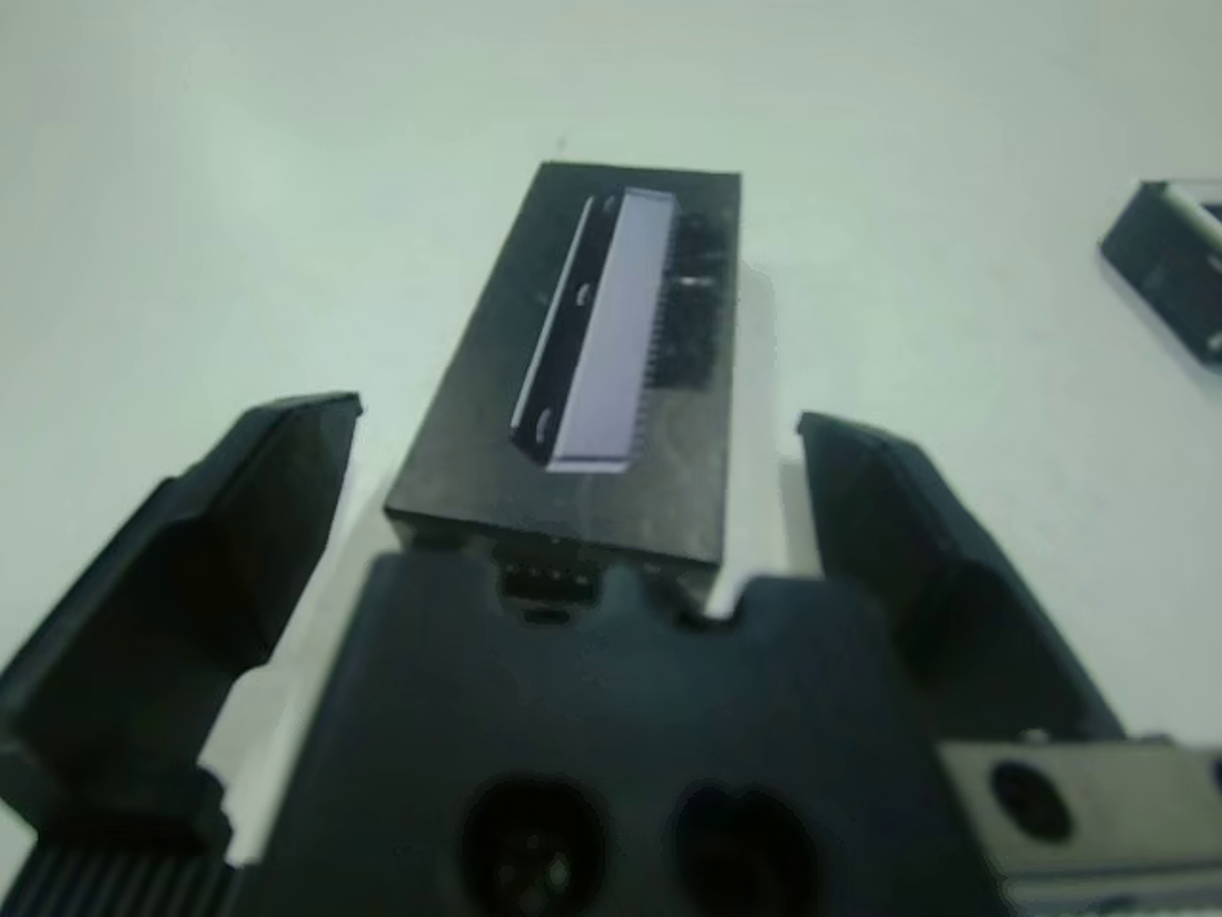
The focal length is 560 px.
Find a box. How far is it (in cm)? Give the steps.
Location: (569, 453)
Endpoints: (444, 377), (730, 395)
Size in pixels = √((730 - 444)² + (395 - 377)²) = 287 px
Physical size ≈ 4.9 cm
Distance from the camera = focal length · physical size / size in pixels = 560 · 4.9 / 287 = 9.6 cm
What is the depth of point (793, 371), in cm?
13.4
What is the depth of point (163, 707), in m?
0.06
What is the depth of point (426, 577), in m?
0.06
